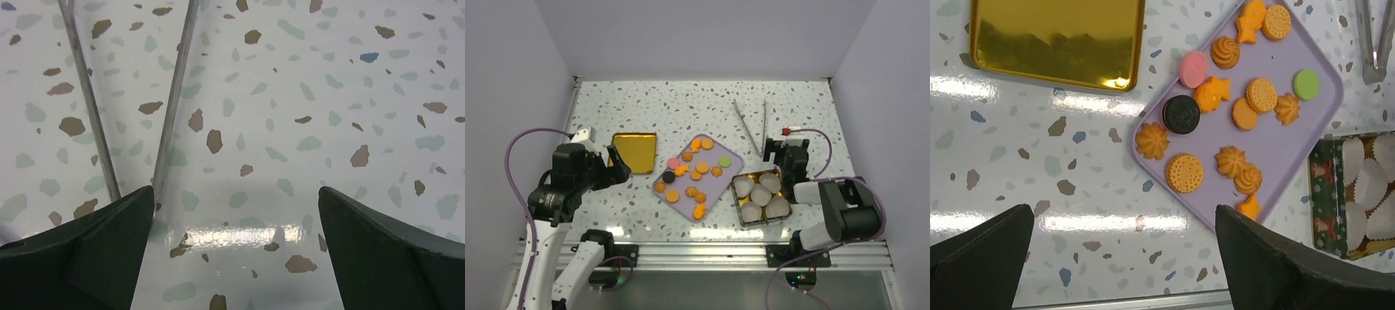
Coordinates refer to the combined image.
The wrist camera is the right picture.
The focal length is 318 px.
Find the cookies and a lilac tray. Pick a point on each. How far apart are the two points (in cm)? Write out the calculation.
Cookies: at (1262, 94), depth ≈ 41.6 cm
Lilac tray: at (1291, 149), depth ≈ 45.2 cm
Difference in the image plane ≈ 9.1 cm
Depth difference = 45.2 − 41.6 = 3.6 cm
Straight-line distance = √(difference in the image plane² + depth difference²) = √(9.1² + 3.6²) = 9.8 cm
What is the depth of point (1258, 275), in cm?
9.6
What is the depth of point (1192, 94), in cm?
39.3
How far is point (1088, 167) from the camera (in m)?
0.36
